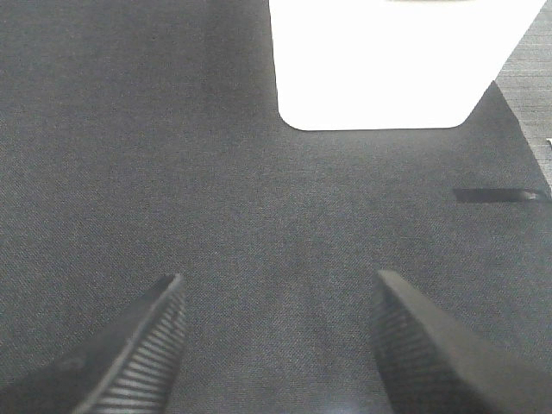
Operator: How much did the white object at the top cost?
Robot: Can't tell from the photo.
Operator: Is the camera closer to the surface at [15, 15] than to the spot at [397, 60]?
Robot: no
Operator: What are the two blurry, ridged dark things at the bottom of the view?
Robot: The gripper's fingers.
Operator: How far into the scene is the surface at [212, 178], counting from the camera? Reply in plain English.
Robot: Close to 43.6 cm.
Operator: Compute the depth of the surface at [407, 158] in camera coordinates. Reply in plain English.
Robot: I'd say 45.6 cm.
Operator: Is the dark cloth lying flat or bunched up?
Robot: The dark cloth is lying mostly flat.
